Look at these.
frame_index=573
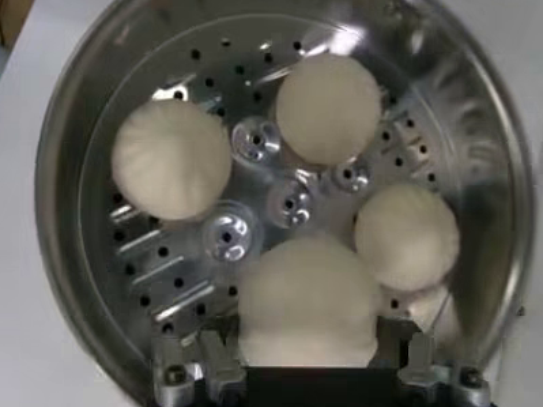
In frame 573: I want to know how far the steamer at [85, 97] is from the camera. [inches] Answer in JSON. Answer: {"result_in": 10.1}
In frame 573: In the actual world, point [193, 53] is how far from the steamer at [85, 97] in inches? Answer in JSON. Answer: {"result_in": 3.8}
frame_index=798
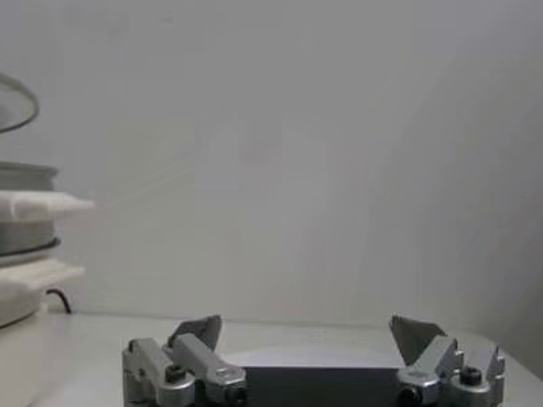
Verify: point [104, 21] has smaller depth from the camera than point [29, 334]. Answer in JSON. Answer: {"result": false}
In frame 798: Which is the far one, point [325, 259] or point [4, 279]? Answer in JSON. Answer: {"result": "point [325, 259]"}
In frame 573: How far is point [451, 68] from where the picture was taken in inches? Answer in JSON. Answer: {"result_in": 11.9}
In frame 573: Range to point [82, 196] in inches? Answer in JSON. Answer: {"result_in": 10.8}
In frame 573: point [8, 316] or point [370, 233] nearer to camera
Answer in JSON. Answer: {"result": "point [370, 233]"}
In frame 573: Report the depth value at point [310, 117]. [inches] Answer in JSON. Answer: {"result_in": 11.6}
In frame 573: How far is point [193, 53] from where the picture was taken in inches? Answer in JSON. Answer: {"result_in": 12.8}
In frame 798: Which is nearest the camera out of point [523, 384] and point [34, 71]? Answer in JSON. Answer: {"result": "point [523, 384]"}
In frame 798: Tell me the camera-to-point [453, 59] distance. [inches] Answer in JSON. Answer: {"result_in": 26.1}
